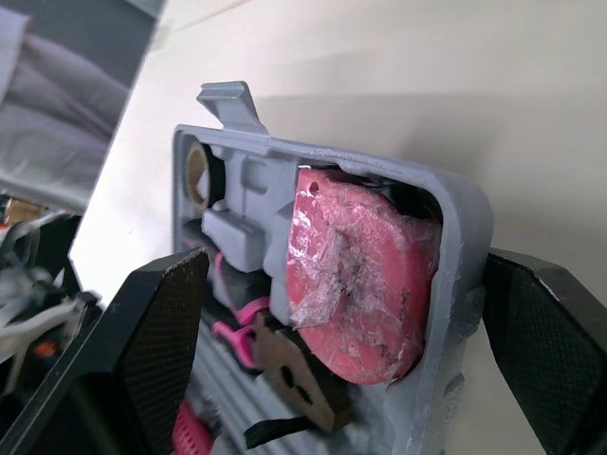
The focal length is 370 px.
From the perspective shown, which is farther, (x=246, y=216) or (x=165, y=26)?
(x=165, y=26)

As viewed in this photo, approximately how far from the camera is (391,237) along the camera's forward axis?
3.34 inches

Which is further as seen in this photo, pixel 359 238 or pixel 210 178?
pixel 210 178

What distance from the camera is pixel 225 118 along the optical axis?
150 millimetres

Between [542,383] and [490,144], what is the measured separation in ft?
0.28

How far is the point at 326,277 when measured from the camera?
105 millimetres

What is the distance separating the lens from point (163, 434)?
0.223 ft

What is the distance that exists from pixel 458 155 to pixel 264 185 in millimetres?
81

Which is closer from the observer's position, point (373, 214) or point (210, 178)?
point (373, 214)

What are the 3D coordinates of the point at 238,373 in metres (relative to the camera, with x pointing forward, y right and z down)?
(0.185, -0.033, 0.071)

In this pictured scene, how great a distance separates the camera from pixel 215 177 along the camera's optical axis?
0.20m

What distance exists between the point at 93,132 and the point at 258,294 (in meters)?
0.82

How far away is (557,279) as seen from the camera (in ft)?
0.23

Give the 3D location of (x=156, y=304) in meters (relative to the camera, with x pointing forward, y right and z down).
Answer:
(0.067, -0.027, 0.013)

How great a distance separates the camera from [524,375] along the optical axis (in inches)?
2.91

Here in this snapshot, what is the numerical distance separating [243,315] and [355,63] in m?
0.15

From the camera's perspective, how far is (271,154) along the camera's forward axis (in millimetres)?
140
